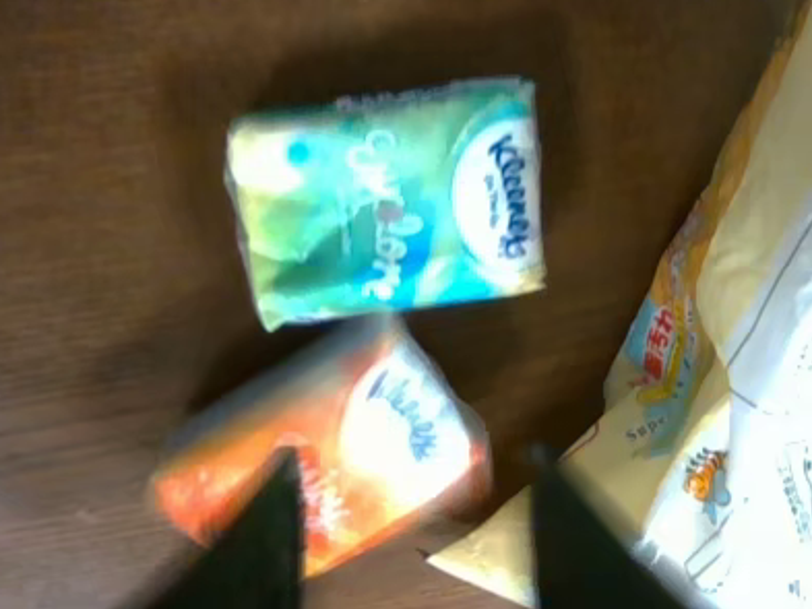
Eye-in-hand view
> my fingertips and the teal packet: how far apart?
(A) 45 mm (B) 82 mm (C) 25 mm
B
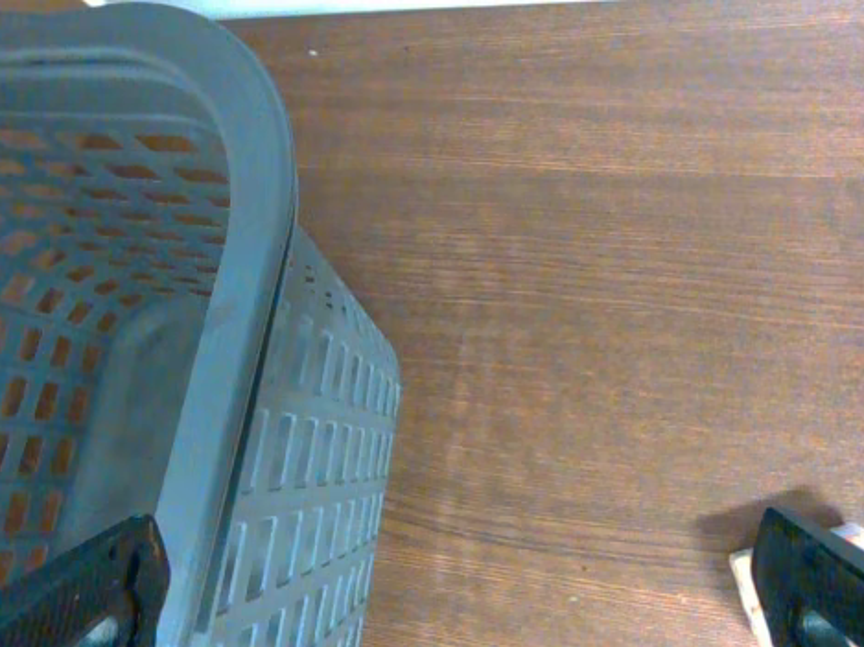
> my fingertips and the grey perforated plastic basket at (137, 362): how far apart?
(A) 129 mm (B) 435 mm (C) 290 mm (D) 193 mm
B
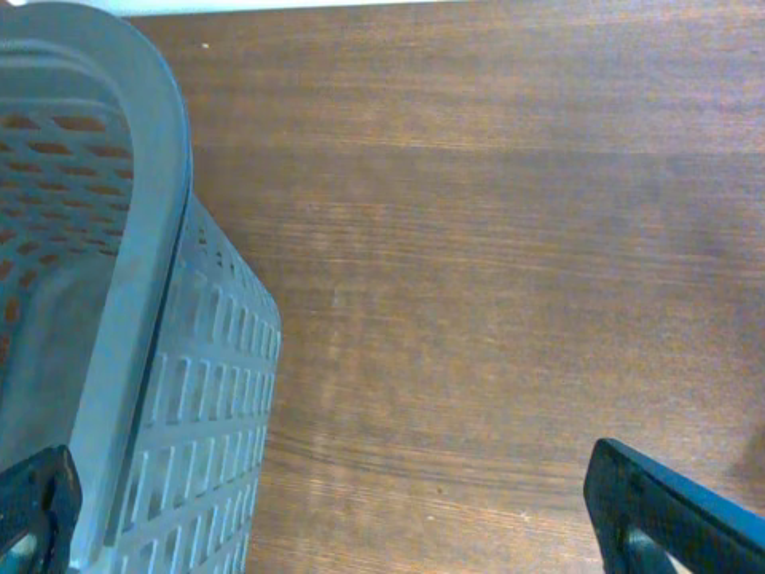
> my fingertips and the grey perforated plastic basket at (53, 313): how far apart?
(A) 608 mm (B) 434 mm (C) 851 mm
B
